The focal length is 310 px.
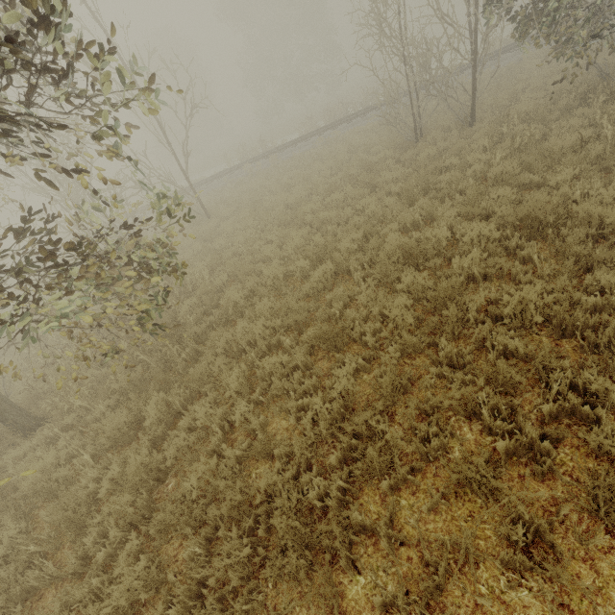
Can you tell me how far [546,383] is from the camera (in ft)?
11.9

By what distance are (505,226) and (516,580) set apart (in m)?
5.79

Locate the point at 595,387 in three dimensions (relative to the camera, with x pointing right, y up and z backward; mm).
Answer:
(2961, -826, -3164)

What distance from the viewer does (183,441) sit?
4.59 m

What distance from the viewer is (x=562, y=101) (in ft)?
30.4

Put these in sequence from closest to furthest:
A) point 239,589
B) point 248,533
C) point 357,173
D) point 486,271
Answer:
point 239,589
point 248,533
point 486,271
point 357,173

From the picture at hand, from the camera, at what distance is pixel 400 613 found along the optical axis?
107 inches

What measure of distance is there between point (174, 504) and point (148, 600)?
93cm

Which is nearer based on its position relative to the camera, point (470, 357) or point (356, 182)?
point (470, 357)

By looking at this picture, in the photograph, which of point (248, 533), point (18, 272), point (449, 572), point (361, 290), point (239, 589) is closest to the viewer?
point (449, 572)

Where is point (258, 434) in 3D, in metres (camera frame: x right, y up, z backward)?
(-0.72, -1.85, -4.48)

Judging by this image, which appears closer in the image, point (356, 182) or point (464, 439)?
point (464, 439)

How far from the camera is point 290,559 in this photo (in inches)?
114

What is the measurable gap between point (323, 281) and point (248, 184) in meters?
13.3

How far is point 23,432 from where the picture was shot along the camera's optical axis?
6621 millimetres

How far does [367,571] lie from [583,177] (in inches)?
319

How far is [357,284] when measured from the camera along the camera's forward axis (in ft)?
22.1

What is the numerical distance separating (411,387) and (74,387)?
725cm

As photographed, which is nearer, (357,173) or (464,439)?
(464,439)

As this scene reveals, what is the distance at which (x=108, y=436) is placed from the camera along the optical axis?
537cm

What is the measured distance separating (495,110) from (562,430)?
13.1 m

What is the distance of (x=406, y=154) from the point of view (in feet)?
36.6
